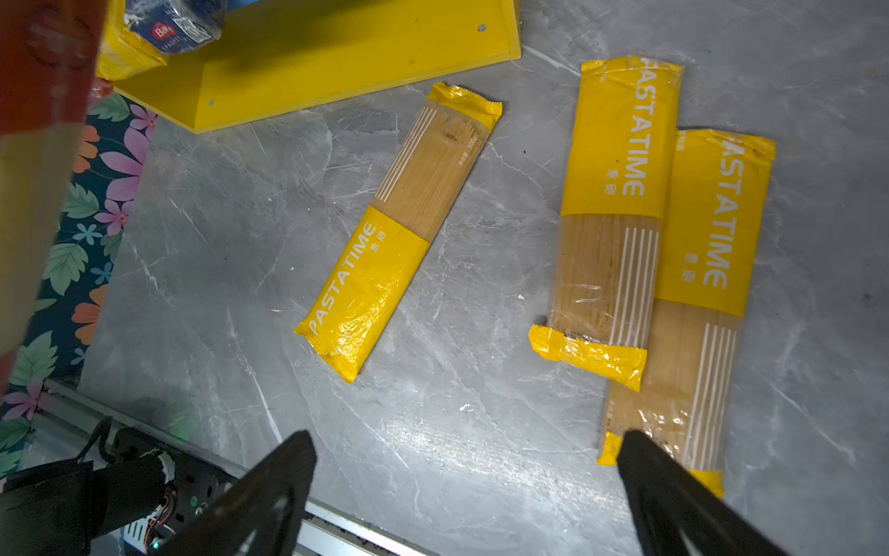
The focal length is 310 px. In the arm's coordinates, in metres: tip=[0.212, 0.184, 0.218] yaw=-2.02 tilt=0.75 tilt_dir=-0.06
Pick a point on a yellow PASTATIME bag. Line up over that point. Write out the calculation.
Yellow PASTATIME bag: at (594, 334)
Going straight down, the gripper lands at: (536, 374)
Error right in the image ≈ 0.049 m
Error up in the image ≈ 0.034 m
Image right, in the arm's axes = (cos(yaw), sin(yaw)) = (cos(-2.02), sin(-2.02)) = (-0.434, -0.901)
Image up, in the arm's axes = (-sin(yaw), cos(yaw)) = (0.901, -0.434)
Move = error right × image right + error up × image up = 0.049 × (-0.434, -0.901) + 0.034 × (0.901, -0.434) = (0.009, -0.059) m
New position = tip + move = (0.212, 0.184) + (0.009, -0.059) = (0.221, 0.125) m
Distance to move = √(0.009² + (-0.059)²) = 0.060 m
Lined up before moving (within 0.02 m)? 0.060 ≥ 0.02, so no
